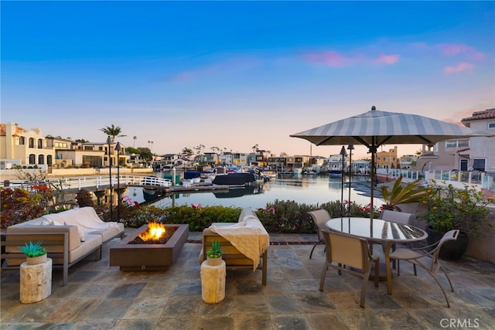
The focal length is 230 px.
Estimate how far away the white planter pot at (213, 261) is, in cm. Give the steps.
Opposite edges: (206, 261), (223, 261)
Physical size ~ 16.9 cm
Size in pixels = 223 - 206 = 17 px
Depth = focal length * physical size / size in pixels = 230 * 16.9 / 17 = 228.6 cm
